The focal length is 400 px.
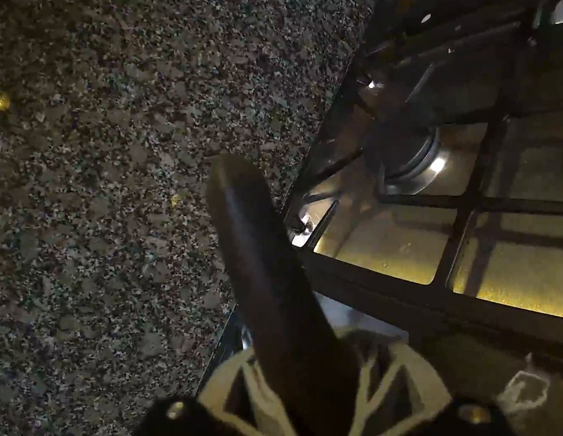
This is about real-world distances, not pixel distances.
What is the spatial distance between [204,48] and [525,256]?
40.4 cm

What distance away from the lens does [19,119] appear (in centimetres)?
38.2

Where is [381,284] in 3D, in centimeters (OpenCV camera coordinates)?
(7.3, 5.0, 29.3)

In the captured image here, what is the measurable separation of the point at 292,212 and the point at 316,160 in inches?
2.54

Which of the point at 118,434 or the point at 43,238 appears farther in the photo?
the point at 118,434

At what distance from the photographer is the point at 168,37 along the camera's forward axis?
447 millimetres

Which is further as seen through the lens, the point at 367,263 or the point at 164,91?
the point at 164,91

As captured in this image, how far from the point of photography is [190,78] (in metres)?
0.463

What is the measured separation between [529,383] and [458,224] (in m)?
0.187

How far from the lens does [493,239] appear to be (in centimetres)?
28.0

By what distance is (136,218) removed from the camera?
445 mm

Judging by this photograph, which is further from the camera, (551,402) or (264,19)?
(264,19)

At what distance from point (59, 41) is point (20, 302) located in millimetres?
264

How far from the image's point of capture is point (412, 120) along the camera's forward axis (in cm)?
36.7

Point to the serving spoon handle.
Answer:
(259,250)

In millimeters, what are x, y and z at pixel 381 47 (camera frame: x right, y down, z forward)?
(117, -204, 462)

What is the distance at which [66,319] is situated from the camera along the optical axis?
41.6 cm

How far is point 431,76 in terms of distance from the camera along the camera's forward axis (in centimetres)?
37.2
